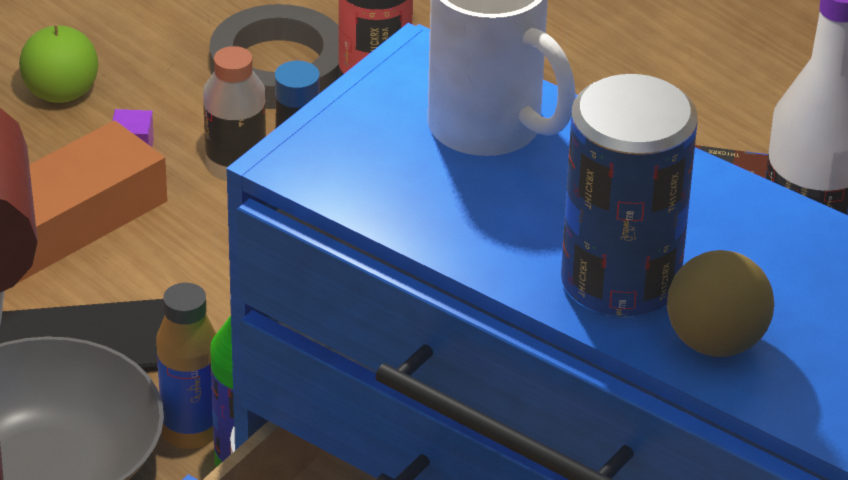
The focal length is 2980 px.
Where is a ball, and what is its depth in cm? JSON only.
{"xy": [720, 303], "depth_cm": 155.6}
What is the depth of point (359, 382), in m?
1.719
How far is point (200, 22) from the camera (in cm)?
255.5
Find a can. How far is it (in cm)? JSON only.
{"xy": [627, 194], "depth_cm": 155.5}
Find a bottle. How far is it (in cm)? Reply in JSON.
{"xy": [232, 110], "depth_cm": 234.5}
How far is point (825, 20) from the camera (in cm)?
209.9
